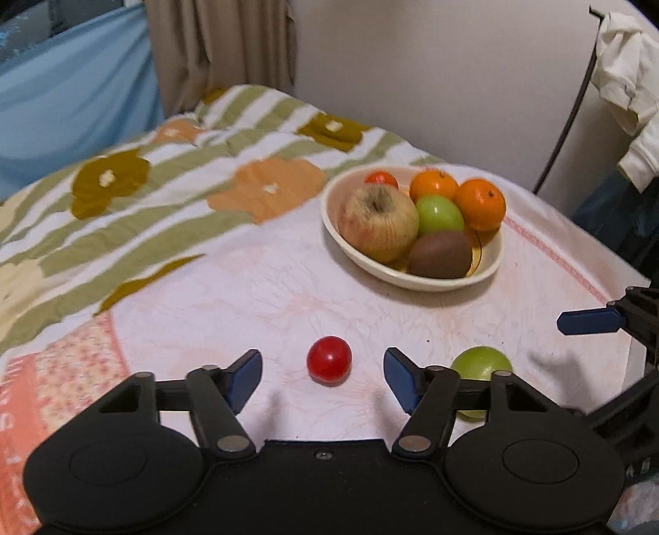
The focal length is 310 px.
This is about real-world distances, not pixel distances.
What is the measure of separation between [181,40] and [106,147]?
57.5cm

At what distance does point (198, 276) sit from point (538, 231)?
44.4 cm

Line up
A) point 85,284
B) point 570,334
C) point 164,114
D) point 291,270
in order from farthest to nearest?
point 164,114, point 85,284, point 291,270, point 570,334

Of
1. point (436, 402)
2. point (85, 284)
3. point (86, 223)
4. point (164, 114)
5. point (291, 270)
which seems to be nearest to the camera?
point (436, 402)

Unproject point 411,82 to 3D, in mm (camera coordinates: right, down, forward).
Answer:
(311, -727, 890)

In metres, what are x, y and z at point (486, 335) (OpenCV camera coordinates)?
(0.149, 0.045, 0.252)

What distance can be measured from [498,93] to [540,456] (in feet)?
3.377

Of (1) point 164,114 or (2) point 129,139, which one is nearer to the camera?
(2) point 129,139

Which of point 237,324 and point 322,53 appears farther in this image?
point 322,53

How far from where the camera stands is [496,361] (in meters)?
0.185

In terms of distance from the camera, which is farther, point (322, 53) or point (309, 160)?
point (322, 53)

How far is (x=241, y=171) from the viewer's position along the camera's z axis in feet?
2.374

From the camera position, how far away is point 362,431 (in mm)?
198

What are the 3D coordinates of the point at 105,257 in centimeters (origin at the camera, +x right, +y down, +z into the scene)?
(-46.9, -6.1, 53.7)

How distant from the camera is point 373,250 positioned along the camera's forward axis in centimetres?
25.8

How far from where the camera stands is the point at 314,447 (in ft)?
0.205

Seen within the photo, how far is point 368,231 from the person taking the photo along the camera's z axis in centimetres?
25.0

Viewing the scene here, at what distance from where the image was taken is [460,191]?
29.1 centimetres

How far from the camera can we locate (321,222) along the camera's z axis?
0.337 metres

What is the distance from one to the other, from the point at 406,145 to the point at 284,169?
34.5 centimetres

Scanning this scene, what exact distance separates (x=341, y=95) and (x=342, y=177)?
1066mm

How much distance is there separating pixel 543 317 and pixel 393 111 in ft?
3.405

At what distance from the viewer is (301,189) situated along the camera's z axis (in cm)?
68.9
